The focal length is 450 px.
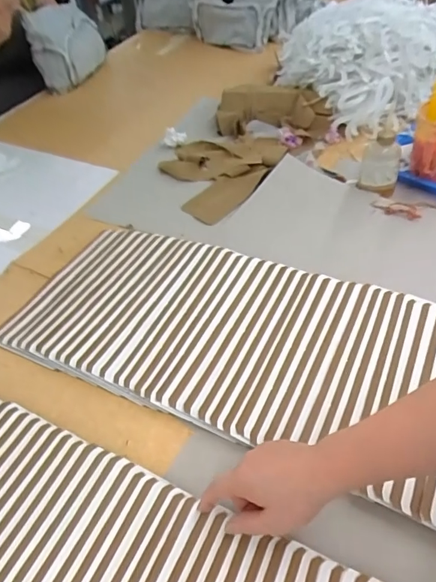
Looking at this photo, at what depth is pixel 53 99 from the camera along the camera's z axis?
116.0cm

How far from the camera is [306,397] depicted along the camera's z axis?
0.549 metres

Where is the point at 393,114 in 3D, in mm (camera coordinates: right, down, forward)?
(378, -381, 978)

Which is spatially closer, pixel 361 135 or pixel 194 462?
pixel 194 462

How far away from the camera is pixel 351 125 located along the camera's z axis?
3.186ft

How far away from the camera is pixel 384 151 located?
2.533 feet

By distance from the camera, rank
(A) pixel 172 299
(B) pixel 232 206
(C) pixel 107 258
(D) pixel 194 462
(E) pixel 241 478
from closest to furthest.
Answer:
(E) pixel 241 478 → (D) pixel 194 462 → (A) pixel 172 299 → (C) pixel 107 258 → (B) pixel 232 206

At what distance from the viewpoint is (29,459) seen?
49.7 centimetres

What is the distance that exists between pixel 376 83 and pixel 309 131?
0.160 m

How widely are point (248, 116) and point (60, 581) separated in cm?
90.3

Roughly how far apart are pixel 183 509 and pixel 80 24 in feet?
3.973

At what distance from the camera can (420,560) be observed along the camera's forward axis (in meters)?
0.421

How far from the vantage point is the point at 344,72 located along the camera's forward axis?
934mm

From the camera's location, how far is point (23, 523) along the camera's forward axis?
0.456m

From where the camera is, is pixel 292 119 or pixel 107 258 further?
pixel 292 119

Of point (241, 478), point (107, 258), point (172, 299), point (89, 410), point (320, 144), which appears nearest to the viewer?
point (241, 478)

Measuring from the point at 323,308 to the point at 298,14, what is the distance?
1148mm

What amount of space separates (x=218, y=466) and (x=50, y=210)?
713mm

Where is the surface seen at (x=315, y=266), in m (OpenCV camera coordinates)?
(0.169, -0.042, 0.779)

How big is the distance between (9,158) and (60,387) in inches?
23.46

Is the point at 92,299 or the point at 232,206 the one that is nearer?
the point at 92,299

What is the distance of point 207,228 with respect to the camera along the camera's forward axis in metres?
0.795

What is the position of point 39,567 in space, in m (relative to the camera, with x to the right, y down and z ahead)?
(-0.174, 0.271, 0.429)
